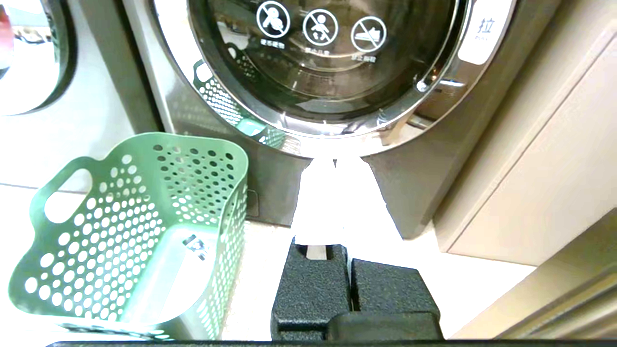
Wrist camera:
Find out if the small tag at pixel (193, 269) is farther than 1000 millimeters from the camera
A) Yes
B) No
B

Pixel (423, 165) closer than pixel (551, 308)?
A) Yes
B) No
B

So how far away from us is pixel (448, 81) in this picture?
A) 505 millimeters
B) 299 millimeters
A

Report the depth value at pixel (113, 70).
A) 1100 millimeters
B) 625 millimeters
B

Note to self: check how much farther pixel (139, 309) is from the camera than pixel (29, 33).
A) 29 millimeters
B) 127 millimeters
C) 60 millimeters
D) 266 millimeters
B

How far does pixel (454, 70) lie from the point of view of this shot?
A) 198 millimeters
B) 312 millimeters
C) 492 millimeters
C

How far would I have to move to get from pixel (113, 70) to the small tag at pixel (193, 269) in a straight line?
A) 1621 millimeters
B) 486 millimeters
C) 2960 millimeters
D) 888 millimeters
B

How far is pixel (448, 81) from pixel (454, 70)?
19 millimeters

